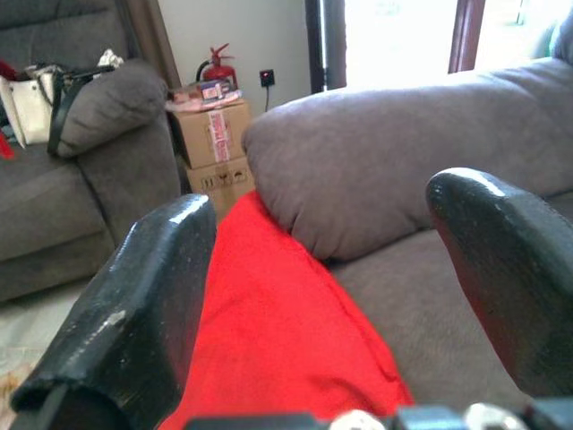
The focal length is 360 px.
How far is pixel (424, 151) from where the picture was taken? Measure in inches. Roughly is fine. 17 inches
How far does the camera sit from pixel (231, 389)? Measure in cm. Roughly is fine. 34 centimetres
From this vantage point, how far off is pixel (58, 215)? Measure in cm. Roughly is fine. 88 centimetres
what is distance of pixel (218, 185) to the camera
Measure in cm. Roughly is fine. 120 centimetres
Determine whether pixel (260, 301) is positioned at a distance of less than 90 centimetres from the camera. yes
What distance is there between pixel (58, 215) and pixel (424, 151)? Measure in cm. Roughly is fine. 85 centimetres
